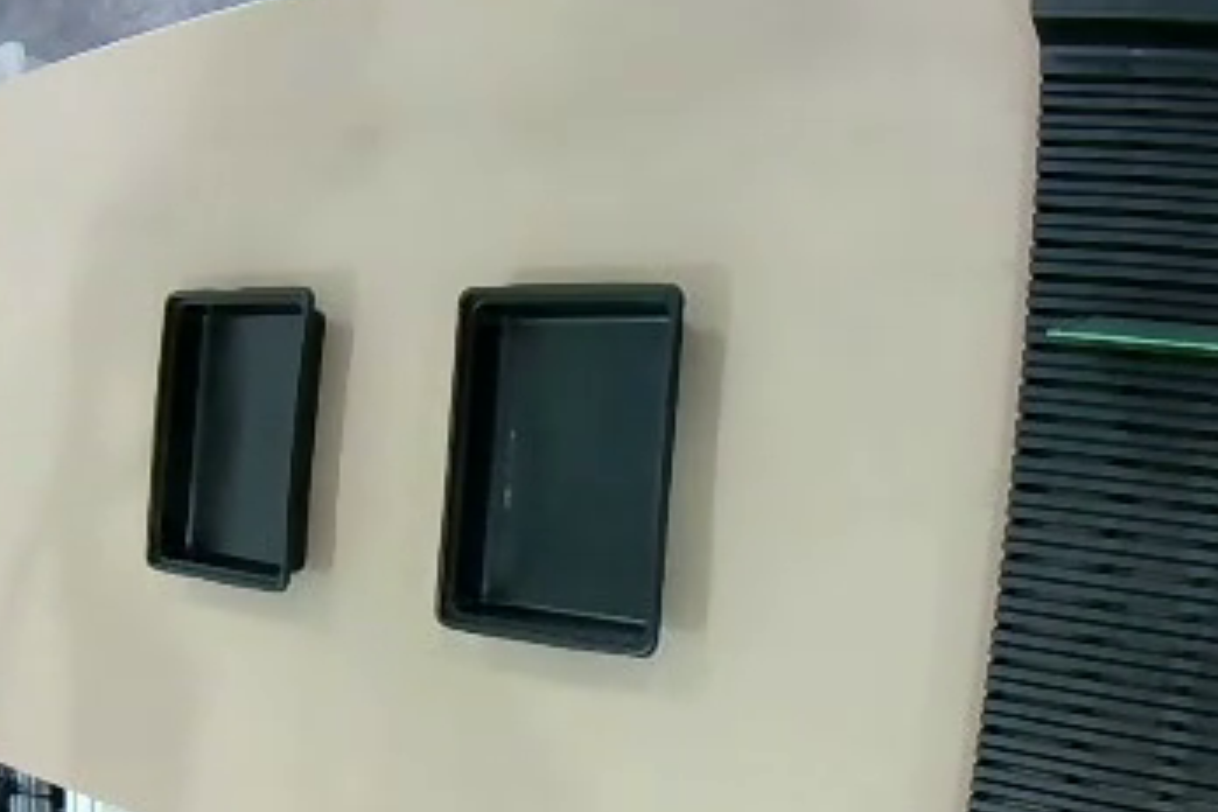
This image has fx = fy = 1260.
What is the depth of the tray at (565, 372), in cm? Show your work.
Physical span ≈ 19.0 cm
Edges: (546, 641), (573, 285)
Span in pixels = sqrt((573 - 546)^2 + (641 - 285)^2) = 357 px
Distance = focal length * physical span / span in pixels = 1260 * 19.0 / 357 = 67.1 cm
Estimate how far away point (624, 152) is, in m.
0.660
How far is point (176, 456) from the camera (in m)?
0.821
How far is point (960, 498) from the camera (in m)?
0.577
